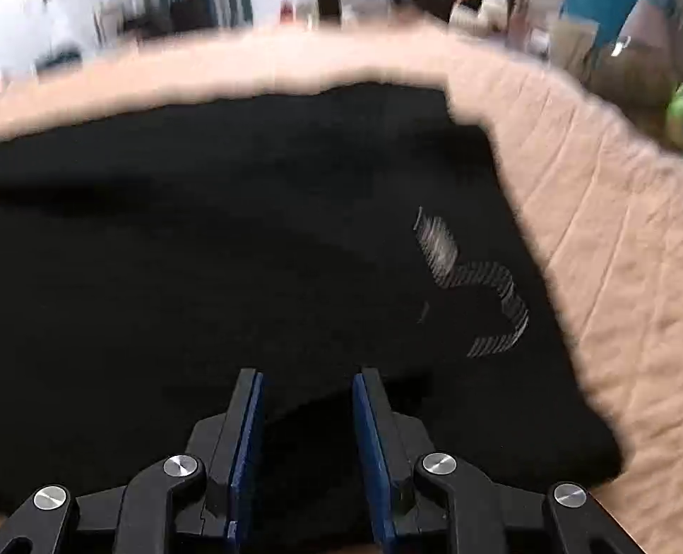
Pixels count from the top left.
So how far away from us is point (84, 266) in this picture? [millimetres]

about 195 mm

In terms of distance from the camera, does point (195, 251) exceed point (580, 137)? True or false?

false

Range to point (539, 159)? [millimetres]

about 277 mm

Distance of point (60, 63) from the lens? [millimetres]

about 1852 mm

Between point (539, 159) and point (626, 395), what's the distance? [millimetres]

about 190 mm

Quick one: point (308, 213) nearer the lens than point (626, 395)? True or false?

false

